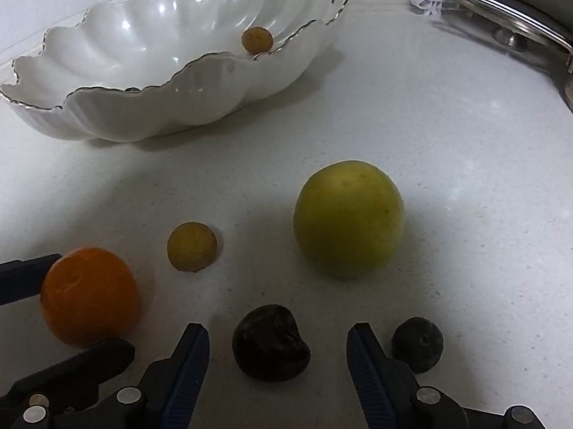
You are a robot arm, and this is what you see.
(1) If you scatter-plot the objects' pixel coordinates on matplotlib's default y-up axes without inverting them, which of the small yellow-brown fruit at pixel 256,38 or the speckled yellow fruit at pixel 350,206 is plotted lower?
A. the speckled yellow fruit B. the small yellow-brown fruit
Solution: B. the small yellow-brown fruit
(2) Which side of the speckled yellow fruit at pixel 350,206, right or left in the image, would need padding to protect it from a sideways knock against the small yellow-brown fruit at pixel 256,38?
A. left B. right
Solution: A. left
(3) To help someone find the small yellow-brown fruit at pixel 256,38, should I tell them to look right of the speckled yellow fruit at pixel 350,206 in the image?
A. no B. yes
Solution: A. no
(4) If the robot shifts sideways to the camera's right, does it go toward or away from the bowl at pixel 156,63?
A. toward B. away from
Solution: B. away from
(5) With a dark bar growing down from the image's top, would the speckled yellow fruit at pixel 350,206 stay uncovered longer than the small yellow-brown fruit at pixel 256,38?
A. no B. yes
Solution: B. yes
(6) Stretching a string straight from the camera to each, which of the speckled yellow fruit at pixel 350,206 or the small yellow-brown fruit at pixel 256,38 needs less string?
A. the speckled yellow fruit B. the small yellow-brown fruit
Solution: A. the speckled yellow fruit
